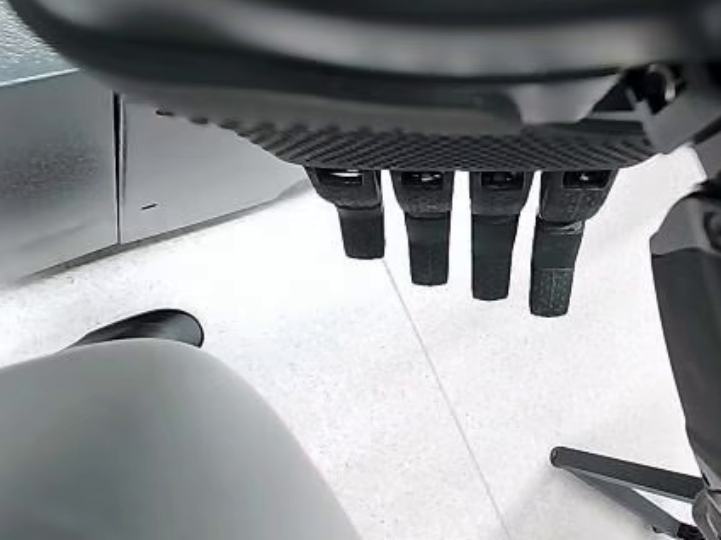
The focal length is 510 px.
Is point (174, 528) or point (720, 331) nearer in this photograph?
point (720, 331)

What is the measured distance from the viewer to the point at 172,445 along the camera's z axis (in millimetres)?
155

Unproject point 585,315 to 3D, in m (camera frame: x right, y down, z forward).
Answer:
(0.360, 0.070, 0.781)

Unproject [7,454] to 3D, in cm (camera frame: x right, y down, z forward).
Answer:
(-8.9, 4.8, 14.6)

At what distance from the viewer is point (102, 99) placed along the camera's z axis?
199 millimetres

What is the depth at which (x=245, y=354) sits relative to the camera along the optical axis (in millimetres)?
571

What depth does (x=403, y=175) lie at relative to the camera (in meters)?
0.130

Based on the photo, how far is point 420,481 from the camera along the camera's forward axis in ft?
2.028

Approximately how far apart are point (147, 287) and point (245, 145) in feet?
0.976

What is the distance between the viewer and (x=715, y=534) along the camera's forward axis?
7.7 cm

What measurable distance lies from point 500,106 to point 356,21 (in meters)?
0.018

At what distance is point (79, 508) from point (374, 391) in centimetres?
49.6

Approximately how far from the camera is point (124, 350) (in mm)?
189

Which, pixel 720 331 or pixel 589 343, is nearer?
pixel 720 331

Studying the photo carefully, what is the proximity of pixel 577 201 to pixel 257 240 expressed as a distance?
49.7 centimetres

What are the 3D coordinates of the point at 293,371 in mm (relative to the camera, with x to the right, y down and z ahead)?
(-72, 112, 584)

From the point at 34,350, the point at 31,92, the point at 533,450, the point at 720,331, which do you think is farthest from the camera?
the point at 533,450

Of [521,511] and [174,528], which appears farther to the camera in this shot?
[521,511]

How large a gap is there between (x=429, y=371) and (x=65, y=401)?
1.712ft

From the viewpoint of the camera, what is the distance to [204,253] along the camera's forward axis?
573 millimetres

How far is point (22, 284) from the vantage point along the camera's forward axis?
516mm

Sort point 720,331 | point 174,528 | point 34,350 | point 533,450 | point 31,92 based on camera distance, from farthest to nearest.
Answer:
point 533,450
point 34,350
point 31,92
point 174,528
point 720,331

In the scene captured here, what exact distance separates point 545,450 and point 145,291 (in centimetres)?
55.1
